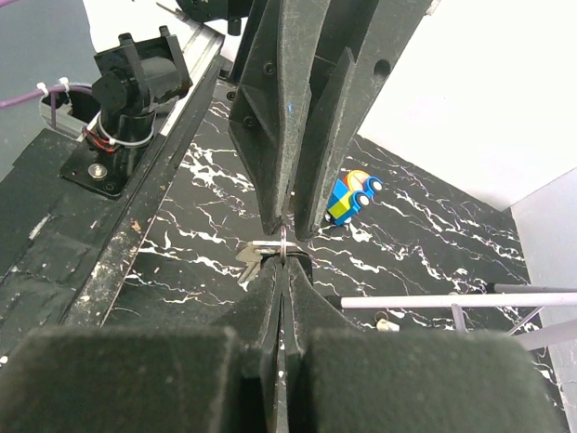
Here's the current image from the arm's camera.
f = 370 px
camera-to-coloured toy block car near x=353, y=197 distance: 53.2 cm
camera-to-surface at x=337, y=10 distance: 15.4 cm
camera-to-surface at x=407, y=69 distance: 64.3 cm
